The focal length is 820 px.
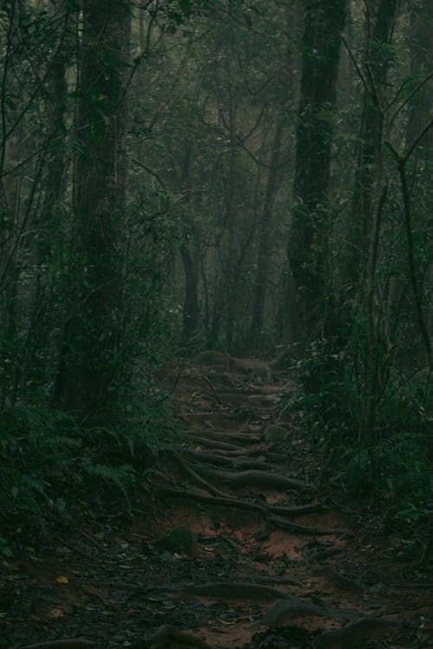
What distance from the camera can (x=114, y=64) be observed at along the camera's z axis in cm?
759

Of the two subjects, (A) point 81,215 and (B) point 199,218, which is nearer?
(A) point 81,215

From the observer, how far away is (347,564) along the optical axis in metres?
6.95

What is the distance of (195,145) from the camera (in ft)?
69.7

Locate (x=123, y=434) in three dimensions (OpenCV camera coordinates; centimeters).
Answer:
(-89, 105, 780)

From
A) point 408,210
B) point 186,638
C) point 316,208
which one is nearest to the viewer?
point 186,638

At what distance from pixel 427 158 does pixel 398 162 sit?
2917 millimetres

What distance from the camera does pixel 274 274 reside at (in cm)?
3497

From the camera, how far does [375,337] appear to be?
24.6 ft

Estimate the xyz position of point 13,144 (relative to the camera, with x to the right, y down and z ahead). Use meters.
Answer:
(-4.58, -4.05, 18.50)

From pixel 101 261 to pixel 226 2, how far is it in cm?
1478

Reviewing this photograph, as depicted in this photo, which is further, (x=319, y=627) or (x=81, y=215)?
(x=81, y=215)

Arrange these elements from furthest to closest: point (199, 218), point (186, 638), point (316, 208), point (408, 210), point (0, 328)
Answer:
point (199, 218)
point (316, 208)
point (0, 328)
point (408, 210)
point (186, 638)

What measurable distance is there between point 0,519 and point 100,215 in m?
3.63

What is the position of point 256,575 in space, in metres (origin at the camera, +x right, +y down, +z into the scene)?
(0.34, 2.10, 6.88)

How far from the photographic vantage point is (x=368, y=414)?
777cm

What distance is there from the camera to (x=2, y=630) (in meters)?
4.61

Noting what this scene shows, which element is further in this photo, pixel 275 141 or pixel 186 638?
pixel 275 141

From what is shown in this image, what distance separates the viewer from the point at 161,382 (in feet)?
47.8

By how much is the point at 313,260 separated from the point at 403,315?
2.13 meters

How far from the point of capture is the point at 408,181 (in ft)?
30.6

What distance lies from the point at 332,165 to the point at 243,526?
16.1 metres

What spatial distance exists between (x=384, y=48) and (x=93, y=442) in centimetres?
589
